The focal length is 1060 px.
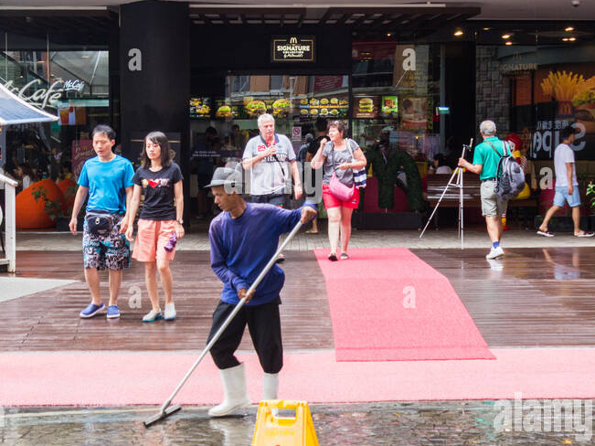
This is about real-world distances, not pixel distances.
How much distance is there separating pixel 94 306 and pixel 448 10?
12030mm

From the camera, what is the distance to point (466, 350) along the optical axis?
363 inches

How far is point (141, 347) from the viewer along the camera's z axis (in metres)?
9.40

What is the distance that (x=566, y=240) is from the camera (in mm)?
17669

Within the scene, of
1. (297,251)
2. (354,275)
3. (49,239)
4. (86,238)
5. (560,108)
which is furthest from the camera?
(560,108)

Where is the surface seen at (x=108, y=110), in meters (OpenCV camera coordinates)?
(-4.01, -2.39, 22.47)

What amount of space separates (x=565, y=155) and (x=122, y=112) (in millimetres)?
7885

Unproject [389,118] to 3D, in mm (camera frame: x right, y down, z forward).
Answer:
(1970, -2236, 22783)

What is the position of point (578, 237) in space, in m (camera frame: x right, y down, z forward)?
(4.80, 0.24, 18.32)

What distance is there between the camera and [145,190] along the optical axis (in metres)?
10.2

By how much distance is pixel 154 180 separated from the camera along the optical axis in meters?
10.2

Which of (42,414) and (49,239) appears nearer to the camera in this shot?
(42,414)

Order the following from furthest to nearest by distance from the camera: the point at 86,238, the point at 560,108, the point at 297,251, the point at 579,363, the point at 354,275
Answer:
the point at 560,108 → the point at 297,251 → the point at 354,275 → the point at 86,238 → the point at 579,363

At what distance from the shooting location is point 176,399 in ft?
24.8

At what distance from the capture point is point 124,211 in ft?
34.6

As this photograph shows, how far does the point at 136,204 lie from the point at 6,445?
4.11 meters

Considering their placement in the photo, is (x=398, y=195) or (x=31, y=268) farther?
(x=398, y=195)

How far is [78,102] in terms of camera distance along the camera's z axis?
22615 millimetres

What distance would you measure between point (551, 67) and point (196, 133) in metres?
8.05

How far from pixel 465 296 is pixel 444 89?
12.7m

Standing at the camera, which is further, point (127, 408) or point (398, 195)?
point (398, 195)

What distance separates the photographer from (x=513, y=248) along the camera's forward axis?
1628 cm

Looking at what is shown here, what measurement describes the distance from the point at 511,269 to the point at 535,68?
1134 cm
